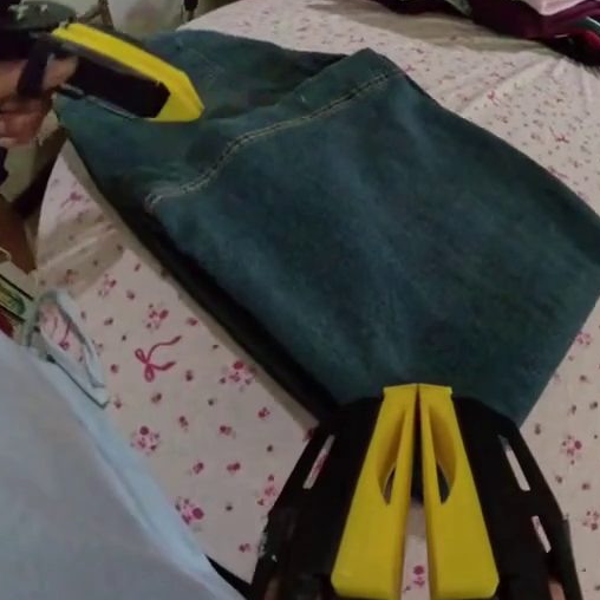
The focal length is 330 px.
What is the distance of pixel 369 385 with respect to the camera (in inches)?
6.67

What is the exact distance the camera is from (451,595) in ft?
0.130

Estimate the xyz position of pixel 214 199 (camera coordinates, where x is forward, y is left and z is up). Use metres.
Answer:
(0.243, 0.063, 0.073)

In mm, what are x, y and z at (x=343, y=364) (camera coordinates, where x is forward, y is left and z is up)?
(175, -23, -34)

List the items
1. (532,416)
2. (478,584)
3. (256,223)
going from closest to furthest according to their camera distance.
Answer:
(478,584) → (532,416) → (256,223)

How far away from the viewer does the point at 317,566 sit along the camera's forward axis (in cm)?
5.3

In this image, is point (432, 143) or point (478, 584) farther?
point (432, 143)

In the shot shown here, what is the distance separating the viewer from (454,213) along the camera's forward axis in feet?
0.732

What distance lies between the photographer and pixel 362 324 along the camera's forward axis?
0.186m

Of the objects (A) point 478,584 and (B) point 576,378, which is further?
(B) point 576,378

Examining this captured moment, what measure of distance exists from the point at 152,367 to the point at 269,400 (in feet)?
0.267

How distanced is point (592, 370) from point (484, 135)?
0.219m

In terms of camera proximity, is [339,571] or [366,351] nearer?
[339,571]

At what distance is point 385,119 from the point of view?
26.8cm

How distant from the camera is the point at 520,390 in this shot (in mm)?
157

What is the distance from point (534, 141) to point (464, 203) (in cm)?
18.2

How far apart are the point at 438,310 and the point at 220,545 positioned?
0.619 feet

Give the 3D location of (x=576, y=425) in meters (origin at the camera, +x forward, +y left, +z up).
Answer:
(0.152, -0.178, -0.074)

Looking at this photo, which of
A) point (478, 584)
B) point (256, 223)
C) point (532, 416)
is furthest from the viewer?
point (256, 223)

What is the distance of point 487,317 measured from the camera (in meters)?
0.186

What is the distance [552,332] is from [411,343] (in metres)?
0.098

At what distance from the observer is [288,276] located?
0.660 feet

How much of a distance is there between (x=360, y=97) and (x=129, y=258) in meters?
0.230
